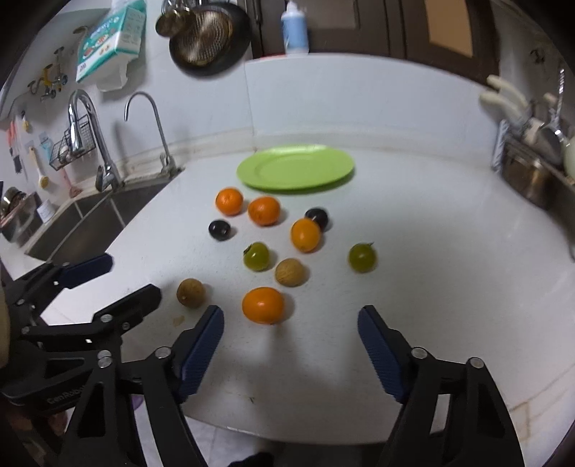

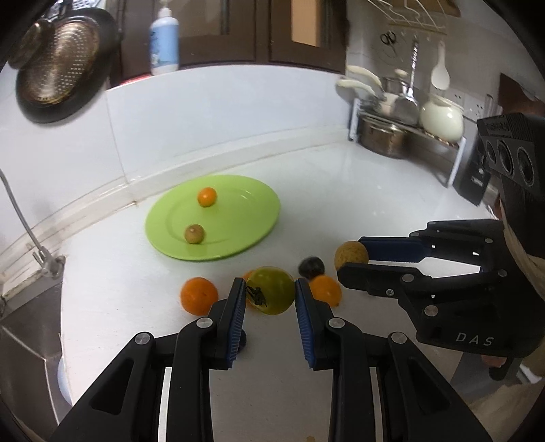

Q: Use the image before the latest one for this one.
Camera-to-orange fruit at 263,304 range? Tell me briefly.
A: It's about 163 mm away.
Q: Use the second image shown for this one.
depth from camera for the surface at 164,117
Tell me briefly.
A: Maybe 323 mm.
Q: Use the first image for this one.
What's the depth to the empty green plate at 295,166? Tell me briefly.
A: That's 404 mm.
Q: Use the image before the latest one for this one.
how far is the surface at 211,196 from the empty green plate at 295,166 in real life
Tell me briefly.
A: I'd say 165 mm.
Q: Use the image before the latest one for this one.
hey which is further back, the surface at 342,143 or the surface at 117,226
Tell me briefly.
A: I think the surface at 117,226.
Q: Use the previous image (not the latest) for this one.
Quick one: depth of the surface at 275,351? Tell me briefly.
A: About 158 mm.
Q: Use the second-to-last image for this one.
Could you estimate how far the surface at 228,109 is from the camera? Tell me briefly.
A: It's about 468 mm away.
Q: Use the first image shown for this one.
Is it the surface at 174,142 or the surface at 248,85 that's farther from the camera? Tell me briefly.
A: The more distant is the surface at 174,142.
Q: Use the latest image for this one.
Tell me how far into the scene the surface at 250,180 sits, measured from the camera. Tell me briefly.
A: That's 378 mm.
